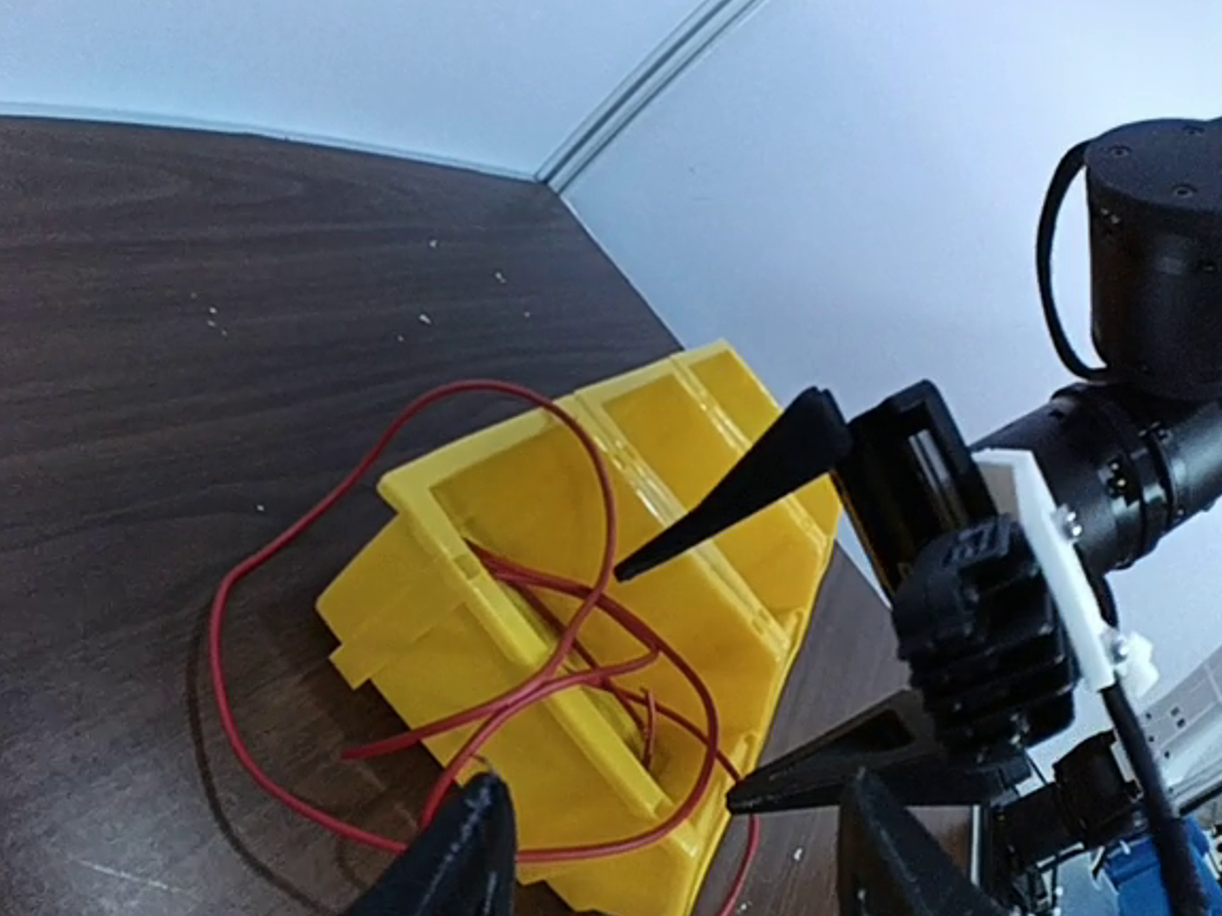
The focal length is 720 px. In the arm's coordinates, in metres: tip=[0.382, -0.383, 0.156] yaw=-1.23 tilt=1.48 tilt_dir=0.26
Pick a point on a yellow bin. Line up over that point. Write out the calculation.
Yellow bin: at (426, 625)
Where the gripper would land: below the picture
Error right in the picture ≈ -0.016 m
Error up in the picture ≈ 0.085 m
Picture right, in the arm's axes = (cos(yaw), sin(yaw)) = (cos(-1.23), sin(-1.23)) = (0.334, -0.942)
Picture up, in the arm's axes = (-sin(yaw), cos(yaw)) = (0.942, 0.334)
Move = error right × picture right + error up × picture up = -0.016 × (0.334, -0.942) + 0.085 × (0.942, 0.334) = (0.075, 0.043) m
New position = tip + move = (0.382, -0.383) + (0.075, 0.043) = (0.457, -0.340) m
Distance to move = √(0.075² + 0.043²) = 0.086 m
Lined up already (within 0.02 m)? 0.086 ≥ 0.02, so no
